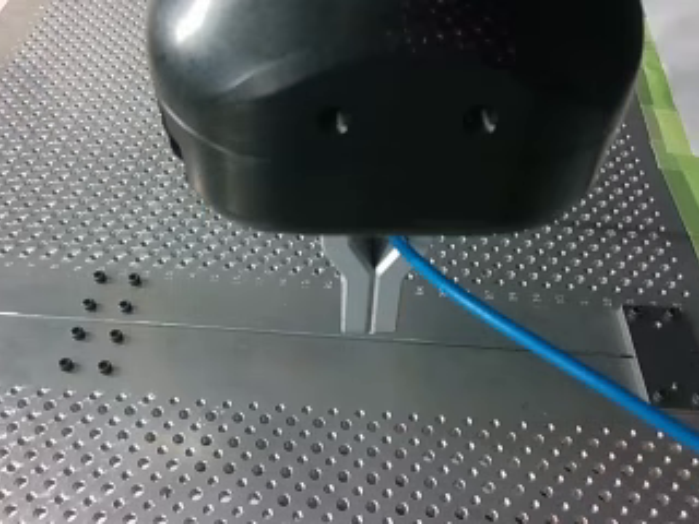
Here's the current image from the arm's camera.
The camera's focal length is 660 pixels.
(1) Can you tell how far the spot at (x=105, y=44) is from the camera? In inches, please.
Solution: approximately 32.2 in
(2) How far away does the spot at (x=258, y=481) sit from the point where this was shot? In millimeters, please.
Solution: approximately 452 mm
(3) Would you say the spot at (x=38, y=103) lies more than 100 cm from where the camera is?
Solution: no
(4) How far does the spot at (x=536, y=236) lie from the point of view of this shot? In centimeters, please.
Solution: approximately 63.0 cm
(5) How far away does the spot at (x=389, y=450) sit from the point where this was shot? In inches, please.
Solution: approximately 18.6 in
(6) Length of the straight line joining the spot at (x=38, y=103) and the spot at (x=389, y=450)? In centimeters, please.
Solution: approximately 55.0 cm
